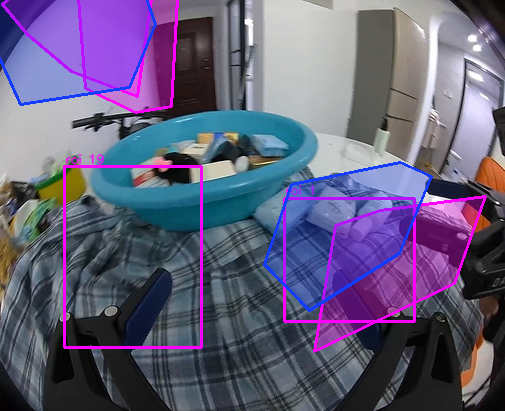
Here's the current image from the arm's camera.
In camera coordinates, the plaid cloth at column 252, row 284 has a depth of 7.7 inches.
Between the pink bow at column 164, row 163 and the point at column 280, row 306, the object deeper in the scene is the pink bow at column 164, row 163.
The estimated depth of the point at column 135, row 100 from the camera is 67.5 inches.
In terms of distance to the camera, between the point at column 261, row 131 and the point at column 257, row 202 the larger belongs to the point at column 261, row 131.
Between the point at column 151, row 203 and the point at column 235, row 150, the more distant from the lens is the point at column 235, row 150.
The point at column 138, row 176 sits 11.1 inches from the camera.
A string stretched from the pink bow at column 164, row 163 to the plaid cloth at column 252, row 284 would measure 8.2 inches.
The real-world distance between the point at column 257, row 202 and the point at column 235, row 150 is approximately 4.5 inches.
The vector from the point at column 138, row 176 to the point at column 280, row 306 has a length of 11.3 inches.
